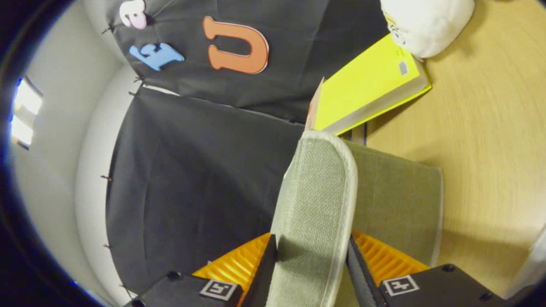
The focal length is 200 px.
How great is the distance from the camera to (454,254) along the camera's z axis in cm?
10.3

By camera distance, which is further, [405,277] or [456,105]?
[456,105]

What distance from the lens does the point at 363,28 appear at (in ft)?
1.288

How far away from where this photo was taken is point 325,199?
4.72 inches

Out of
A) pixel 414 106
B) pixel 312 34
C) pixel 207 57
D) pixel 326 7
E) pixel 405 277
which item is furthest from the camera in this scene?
pixel 207 57

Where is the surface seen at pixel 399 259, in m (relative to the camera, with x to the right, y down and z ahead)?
(0.064, 0.067, 0.075)

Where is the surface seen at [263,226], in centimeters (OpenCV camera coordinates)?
(-5.8, 40.3, 90.3)

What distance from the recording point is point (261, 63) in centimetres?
69.2

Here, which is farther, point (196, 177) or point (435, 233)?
point (196, 177)

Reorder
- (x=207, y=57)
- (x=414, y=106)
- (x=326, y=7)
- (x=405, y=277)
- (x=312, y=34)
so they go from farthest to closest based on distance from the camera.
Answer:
1. (x=207, y=57)
2. (x=312, y=34)
3. (x=326, y=7)
4. (x=414, y=106)
5. (x=405, y=277)

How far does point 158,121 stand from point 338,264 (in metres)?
1.227

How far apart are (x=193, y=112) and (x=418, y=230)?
3.676 feet

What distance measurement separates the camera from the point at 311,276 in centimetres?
10.7

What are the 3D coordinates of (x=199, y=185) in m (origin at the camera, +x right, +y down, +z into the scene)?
(-0.378, 0.183, 0.956)

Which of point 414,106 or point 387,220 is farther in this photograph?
point 414,106

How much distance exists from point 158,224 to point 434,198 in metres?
1.197

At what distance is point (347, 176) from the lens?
0.395 ft

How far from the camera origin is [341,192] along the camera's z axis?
11.9 centimetres

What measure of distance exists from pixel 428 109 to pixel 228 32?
68.3cm

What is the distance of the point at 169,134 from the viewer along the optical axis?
1015mm

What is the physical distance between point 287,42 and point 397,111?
0.454 m

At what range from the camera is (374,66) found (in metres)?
0.291

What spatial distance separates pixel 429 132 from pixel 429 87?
83 millimetres
